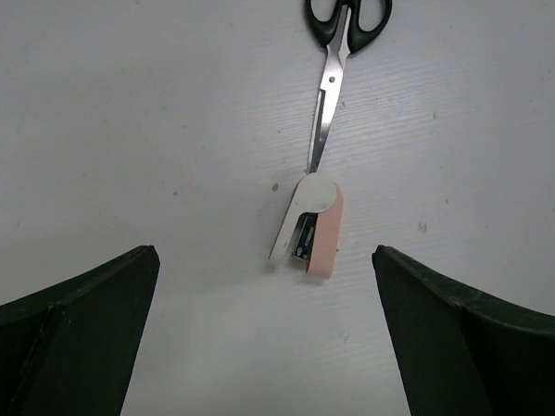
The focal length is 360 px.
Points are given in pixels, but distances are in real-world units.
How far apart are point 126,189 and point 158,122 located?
5.2cm

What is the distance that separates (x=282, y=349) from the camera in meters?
0.244

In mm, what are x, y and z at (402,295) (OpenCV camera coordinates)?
(41, 28, 117)

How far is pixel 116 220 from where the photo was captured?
251 mm

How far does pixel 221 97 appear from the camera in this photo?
26.1 centimetres

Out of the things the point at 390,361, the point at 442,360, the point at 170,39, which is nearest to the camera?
the point at 442,360

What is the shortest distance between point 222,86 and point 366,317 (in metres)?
0.192

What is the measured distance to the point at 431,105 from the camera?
0.866 ft

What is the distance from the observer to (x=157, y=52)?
264mm

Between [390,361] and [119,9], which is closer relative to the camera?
[390,361]

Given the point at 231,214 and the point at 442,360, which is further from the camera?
the point at 231,214

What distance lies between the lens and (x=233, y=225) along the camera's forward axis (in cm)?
25.2

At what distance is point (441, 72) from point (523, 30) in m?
0.073

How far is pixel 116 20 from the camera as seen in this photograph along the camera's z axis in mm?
266

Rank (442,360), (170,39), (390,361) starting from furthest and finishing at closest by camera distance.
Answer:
(170,39)
(390,361)
(442,360)

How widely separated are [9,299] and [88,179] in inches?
3.81

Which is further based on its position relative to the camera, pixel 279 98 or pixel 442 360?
pixel 279 98

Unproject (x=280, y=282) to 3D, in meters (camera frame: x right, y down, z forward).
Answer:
(0.002, 0.051, 0.248)

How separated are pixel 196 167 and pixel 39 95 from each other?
0.125 meters

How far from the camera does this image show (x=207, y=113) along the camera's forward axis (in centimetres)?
26.0

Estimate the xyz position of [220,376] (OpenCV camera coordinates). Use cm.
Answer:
(-3.8, 11.3, 24.1)

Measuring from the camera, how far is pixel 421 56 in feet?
0.879

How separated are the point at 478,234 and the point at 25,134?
0.329 meters
